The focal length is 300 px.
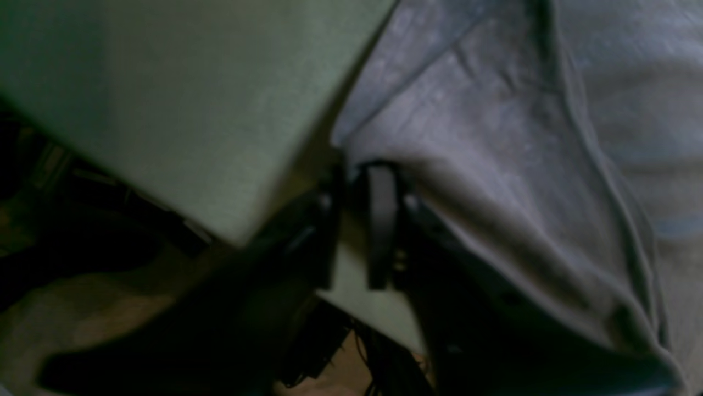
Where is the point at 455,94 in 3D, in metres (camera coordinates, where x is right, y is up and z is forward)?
(0.048, 0.052, 0.145)

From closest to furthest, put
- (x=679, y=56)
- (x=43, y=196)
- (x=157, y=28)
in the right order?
(x=157, y=28)
(x=679, y=56)
(x=43, y=196)

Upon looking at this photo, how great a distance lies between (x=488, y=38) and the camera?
0.473 feet

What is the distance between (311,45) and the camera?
0.465ft

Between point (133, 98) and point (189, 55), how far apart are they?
0.03m

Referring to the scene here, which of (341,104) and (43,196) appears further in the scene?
(43,196)

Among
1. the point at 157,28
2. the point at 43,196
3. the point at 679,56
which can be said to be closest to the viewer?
the point at 157,28

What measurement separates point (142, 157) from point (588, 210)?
0.23 m

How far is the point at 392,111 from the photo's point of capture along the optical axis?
0.454 ft

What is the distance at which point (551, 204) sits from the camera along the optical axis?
0.16 metres

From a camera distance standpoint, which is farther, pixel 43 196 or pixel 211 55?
pixel 43 196

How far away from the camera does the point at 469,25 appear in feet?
0.47

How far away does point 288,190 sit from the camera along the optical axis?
0.15 m

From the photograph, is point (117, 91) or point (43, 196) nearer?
point (117, 91)

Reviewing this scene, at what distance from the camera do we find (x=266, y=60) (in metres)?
0.14

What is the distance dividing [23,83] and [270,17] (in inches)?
4.31

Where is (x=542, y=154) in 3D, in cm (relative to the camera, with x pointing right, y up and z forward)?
(9.8, 2.5, 15.7)

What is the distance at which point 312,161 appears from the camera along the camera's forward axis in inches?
5.84

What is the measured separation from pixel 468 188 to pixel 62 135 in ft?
0.61

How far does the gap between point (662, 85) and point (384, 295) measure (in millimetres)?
195

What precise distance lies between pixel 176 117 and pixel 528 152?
6.85 inches

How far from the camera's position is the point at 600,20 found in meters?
0.15

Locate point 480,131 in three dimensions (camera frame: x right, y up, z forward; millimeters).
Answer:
(62, 35, 150)
